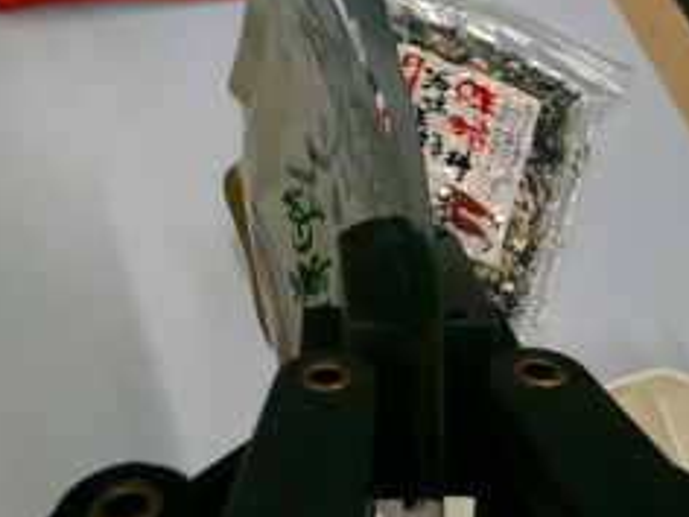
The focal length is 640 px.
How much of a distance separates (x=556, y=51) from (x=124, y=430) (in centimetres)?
34.8

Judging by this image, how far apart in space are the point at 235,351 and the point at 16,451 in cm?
11.2

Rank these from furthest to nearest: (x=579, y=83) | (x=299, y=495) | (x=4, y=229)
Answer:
(x=579, y=83)
(x=4, y=229)
(x=299, y=495)

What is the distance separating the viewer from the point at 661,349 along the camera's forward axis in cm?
38.1

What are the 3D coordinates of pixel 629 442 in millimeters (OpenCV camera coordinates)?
(27, 18, 62)

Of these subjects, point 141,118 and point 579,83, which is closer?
point 141,118

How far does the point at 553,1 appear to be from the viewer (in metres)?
0.446

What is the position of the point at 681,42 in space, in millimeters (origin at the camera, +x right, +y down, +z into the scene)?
(258, -166, 478)

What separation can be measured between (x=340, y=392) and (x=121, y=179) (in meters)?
0.311

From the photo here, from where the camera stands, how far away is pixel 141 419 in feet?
1.035

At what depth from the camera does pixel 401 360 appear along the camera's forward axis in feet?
0.263

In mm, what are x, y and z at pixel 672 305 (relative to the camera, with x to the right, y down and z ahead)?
(201, 28, 391)

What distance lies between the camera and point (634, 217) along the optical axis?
15.94 inches

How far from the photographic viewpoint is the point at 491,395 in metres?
0.072

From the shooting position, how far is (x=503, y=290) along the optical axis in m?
0.359

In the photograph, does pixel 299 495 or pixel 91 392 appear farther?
pixel 91 392

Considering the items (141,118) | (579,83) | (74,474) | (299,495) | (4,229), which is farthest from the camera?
(579,83)

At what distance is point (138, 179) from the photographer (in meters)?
0.350

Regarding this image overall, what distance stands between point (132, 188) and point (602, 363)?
286mm

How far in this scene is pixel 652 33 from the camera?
47.0 cm

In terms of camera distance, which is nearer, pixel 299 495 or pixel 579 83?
pixel 299 495

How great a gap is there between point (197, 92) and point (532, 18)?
0.773 ft

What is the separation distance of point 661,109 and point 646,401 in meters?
0.220
